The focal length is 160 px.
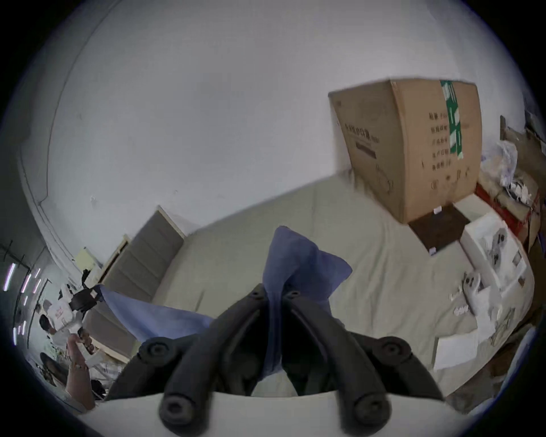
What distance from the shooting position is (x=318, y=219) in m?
0.738

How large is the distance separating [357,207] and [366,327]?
20.07 inches

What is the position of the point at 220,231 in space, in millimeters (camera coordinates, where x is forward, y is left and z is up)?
(1100, 372, -92)

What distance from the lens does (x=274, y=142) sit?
91.2 centimetres

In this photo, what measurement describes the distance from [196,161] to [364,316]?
120.5 cm

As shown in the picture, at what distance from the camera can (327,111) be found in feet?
2.555

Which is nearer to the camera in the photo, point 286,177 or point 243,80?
point 243,80

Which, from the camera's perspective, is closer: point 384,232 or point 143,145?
point 384,232

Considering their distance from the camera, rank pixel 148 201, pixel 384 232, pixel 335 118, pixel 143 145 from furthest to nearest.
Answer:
pixel 148 201
pixel 143 145
pixel 335 118
pixel 384 232

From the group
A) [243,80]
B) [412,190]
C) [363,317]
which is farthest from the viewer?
[243,80]

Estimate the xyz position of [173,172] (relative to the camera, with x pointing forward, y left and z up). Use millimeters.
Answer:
(1031, 742, 345)

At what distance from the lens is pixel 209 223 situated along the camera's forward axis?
4.256 feet

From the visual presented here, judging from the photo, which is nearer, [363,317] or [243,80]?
[363,317]

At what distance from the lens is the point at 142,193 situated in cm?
113.6

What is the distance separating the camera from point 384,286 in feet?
1.228

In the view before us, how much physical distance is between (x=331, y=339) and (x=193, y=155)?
1172 millimetres

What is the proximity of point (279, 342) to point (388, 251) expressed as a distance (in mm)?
533

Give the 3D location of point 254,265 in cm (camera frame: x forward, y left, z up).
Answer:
(69.3, 8.0, -20.8)

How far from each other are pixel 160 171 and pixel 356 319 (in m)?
1.437

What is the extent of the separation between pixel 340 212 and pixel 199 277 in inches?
31.69

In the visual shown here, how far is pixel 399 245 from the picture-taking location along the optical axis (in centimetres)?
44.0

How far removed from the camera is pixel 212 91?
714mm

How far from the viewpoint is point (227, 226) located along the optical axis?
43.74 inches
